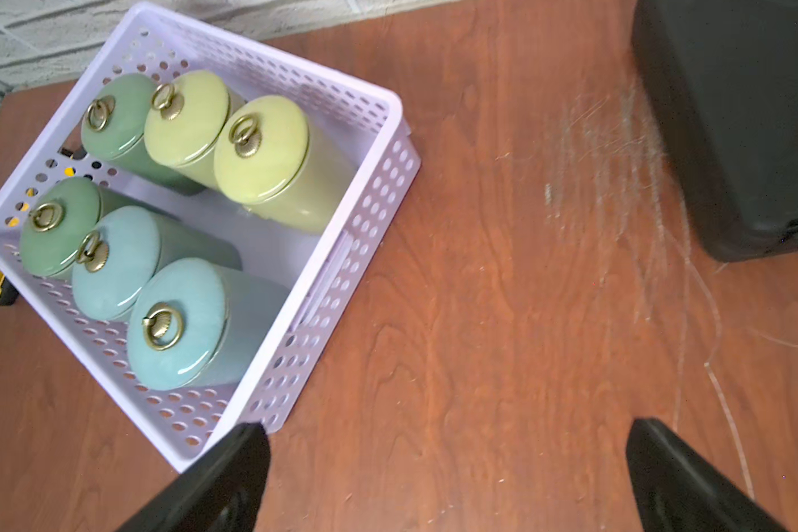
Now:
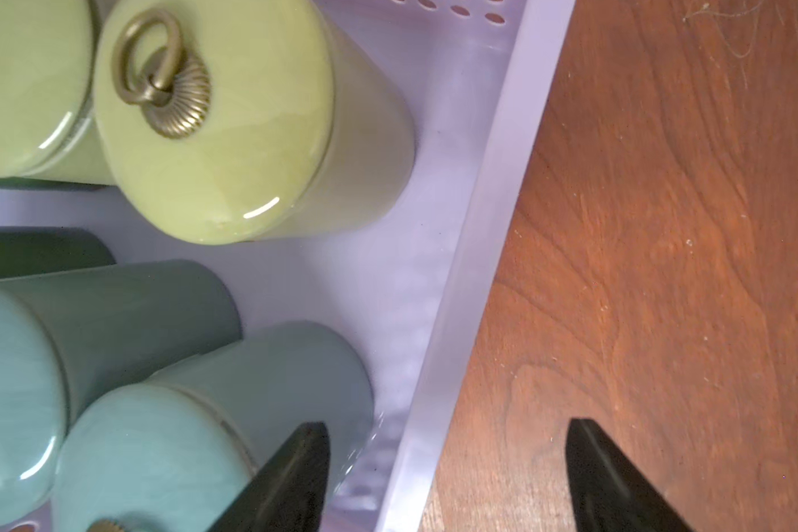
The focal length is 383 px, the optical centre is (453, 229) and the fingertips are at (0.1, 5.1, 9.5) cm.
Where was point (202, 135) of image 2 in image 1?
[253, 159]
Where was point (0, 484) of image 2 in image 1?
[109, 303]
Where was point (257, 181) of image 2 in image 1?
[268, 181]
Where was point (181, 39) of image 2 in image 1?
[256, 125]
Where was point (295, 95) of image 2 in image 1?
[291, 151]
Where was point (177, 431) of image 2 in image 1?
[203, 274]
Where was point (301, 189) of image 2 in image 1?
[284, 185]
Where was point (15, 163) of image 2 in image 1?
[175, 161]
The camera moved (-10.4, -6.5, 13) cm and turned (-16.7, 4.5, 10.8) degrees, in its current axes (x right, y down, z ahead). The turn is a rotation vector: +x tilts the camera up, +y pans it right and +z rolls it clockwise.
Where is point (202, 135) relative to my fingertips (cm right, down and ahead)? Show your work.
Same point in image 1: (253, 159)
Lens distortion: small, but non-square pixels can throw off triangulation
Depth ≈ 10.0 cm
Right of the camera ≈ -6.6 cm
Down from the camera ≈ -2.3 cm
Offset = (right, down, depth) − fingertips = (-6.6, -2.3, 10.0) − (0.1, 5.1, 9.5) = (-6.7, -7.4, 0.5) cm
Is that point where the fingertips would close? no
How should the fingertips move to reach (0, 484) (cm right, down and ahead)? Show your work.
Same point in image 1: (109, 303)
Lens distortion: small
With the camera's turn undone = (109, 303) rotated by (16.7, -4.5, -10.8) degrees = (77, 261)
Shift in y = 261 − 484 = -223 px
Pixels from centre = 261 − 229 = 32 px
Depth = (focal length × move down − pixels from centre × move ahead) ÷ shift = (383 × (-6.5) − 32 × 13) ÷ (-223) = (-2489.5 − 416) ÷ (-223) = -2905.5 ÷ (-223) = 13.0 cm
Right of the camera ≈ -15.4 cm
Down from the camera ≈ 8.1 cm
Offset = (right, down, depth) − fingertips = (-15.4, 8.1, 13.0) − (0.1, 5.1, 9.5) = (-15.5, 3.0, 3.5) cm
Is that point where the fingertips would close? no
